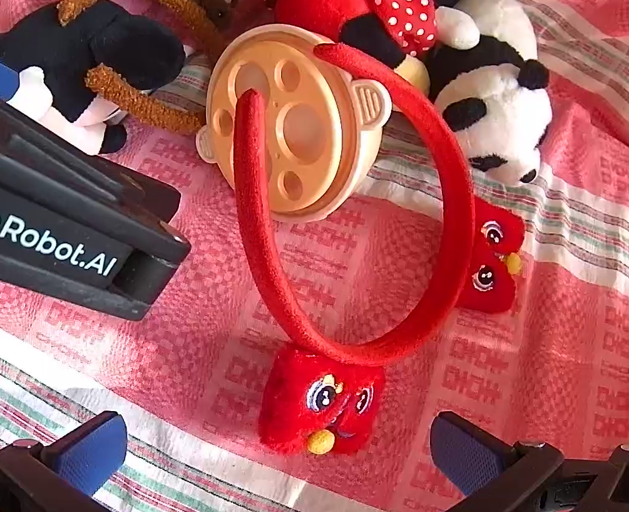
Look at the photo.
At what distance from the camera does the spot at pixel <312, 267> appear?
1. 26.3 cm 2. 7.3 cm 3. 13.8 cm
1

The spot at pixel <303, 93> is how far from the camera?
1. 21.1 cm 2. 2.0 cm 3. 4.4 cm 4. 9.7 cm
1

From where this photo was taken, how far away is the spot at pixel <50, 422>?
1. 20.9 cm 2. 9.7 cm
1

